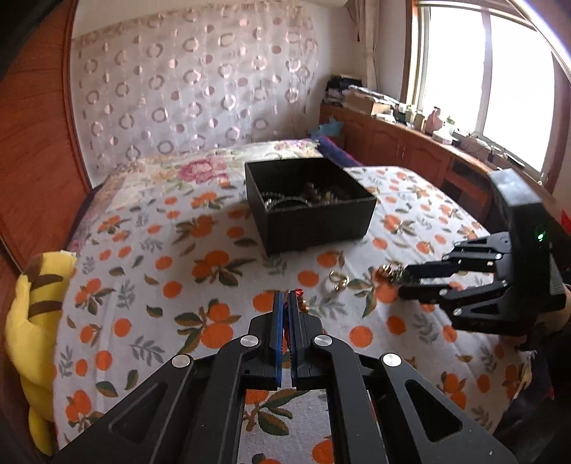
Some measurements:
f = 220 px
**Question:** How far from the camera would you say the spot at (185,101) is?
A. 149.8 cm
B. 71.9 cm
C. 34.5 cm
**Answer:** A. 149.8 cm

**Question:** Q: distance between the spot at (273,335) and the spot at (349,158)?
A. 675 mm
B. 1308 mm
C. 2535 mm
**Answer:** B. 1308 mm

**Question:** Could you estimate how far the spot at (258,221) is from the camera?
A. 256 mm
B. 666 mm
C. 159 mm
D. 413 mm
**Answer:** A. 256 mm

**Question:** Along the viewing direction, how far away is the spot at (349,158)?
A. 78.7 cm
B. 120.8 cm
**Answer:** B. 120.8 cm

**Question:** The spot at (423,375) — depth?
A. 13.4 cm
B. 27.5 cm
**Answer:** A. 13.4 cm

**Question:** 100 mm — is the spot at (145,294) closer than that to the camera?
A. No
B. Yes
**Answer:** A. No

